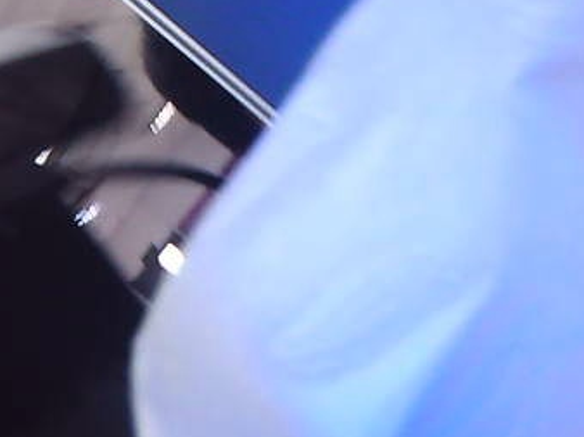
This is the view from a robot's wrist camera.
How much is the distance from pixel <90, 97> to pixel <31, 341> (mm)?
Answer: It comes to 50mm.
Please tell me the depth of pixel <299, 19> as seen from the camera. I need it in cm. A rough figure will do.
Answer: 42cm from the camera.
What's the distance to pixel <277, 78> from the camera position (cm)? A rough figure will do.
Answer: Maybe 44cm.
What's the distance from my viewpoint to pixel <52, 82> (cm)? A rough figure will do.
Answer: The depth is 16cm.
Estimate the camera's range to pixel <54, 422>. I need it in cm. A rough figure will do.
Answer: Around 15cm.
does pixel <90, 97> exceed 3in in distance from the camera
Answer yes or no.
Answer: Yes
